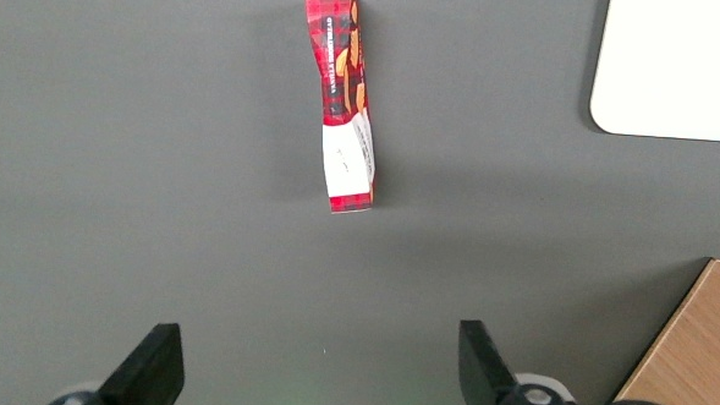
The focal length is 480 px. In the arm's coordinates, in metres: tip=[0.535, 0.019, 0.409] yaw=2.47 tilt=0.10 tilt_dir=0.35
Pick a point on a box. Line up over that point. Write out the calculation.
Box: at (330, 10)
Spot straight below the gripper: (354, 146)
Error right in the image: about -0.020 m
Error up in the image: about 0.126 m
Image right, in the arm's axes = (cos(yaw), sin(yaw)) = (cos(2.47), sin(2.47)) = (-0.783, 0.622)
Image up, in the arm's axes = (-sin(yaw), cos(yaw)) = (-0.622, -0.783)
Move = error right * image right + error up * image up = -0.020 * (-0.783, 0.622) + 0.126 * (-0.622, -0.783) = (-0.063, -0.111) m
New position = tip + move = (0.535, 0.019) + (-0.063, -0.111) = (0.472, -0.092) m
Distance to move = sqrt((-0.063)^2 + (-0.111)^2) = 0.128 m
Lined up before moving (within 0.02 m)? 0.128 >= 0.02, so no
